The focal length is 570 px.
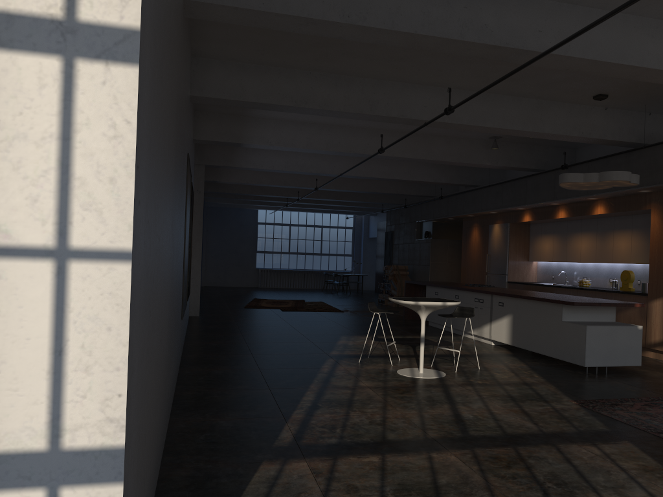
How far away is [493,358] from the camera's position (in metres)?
8.75

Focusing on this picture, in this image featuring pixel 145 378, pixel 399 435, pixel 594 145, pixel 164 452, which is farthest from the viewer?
pixel 594 145

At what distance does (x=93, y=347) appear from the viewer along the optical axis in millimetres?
1796

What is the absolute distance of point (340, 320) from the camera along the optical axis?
13.5 meters

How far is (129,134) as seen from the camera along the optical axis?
5.96 feet

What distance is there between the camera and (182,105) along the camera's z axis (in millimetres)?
5291

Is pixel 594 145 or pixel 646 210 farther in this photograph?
pixel 594 145

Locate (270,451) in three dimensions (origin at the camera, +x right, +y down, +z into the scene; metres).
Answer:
(-0.62, 1.39, 4.19)

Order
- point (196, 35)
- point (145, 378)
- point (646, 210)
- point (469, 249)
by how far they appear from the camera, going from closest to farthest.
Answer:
point (145, 378) → point (196, 35) → point (646, 210) → point (469, 249)

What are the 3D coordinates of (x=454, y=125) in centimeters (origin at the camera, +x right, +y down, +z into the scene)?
(147, -201, 852)

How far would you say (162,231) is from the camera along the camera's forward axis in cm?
317

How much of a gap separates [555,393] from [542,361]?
2.24 m

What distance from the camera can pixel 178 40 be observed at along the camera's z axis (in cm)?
410

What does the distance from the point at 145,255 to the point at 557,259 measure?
11744mm

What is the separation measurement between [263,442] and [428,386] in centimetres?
271

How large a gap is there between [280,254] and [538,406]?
21.7m

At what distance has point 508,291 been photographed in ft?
33.4

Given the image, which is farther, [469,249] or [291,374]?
[469,249]

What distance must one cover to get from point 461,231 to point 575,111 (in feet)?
28.9

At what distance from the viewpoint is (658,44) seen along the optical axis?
581cm

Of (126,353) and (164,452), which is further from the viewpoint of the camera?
(164,452)

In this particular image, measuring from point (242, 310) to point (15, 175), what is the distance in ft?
44.2

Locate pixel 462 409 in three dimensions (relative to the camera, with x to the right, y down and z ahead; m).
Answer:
(1.04, 1.45, 5.58)
